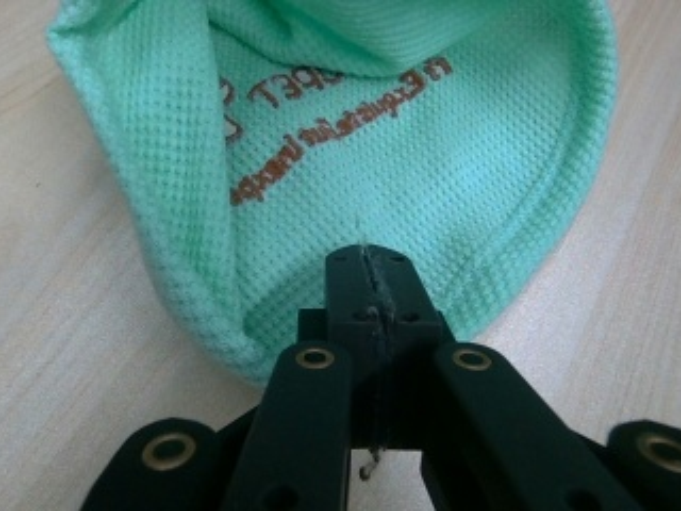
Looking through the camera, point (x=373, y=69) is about 11.0 centimetres away.
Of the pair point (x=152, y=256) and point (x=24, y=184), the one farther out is point (x=24, y=184).
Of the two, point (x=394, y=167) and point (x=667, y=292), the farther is point (x=667, y=292).
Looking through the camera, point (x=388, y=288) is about 8.5 centimetres away.
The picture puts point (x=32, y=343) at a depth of 9.8 centimetres.
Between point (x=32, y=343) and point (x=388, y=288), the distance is 7.9 centimetres.
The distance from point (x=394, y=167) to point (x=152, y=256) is 5.6 centimetres.
